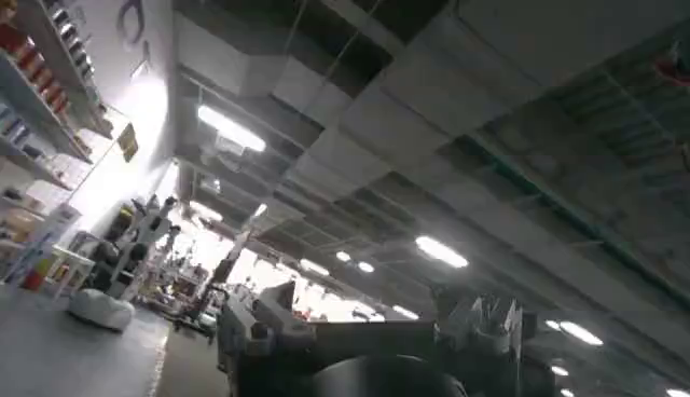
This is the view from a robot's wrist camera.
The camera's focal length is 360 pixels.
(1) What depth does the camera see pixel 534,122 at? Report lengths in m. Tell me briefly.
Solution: The camera is separated from pixel 534,122 by 3.691 meters.
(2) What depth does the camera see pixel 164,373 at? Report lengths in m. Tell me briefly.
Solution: The camera is separated from pixel 164,373 by 3.656 meters.
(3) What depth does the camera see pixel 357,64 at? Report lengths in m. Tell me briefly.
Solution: The camera is separated from pixel 357,64 by 5.022 meters.
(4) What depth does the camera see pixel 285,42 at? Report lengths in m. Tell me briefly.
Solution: The camera is separated from pixel 285,42 by 5.302 meters.
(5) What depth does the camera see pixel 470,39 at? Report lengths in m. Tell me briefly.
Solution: The camera is separated from pixel 470,39 by 2.782 meters.
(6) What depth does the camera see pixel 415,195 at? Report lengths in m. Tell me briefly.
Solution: The camera is separated from pixel 415,195 by 6.687 meters.
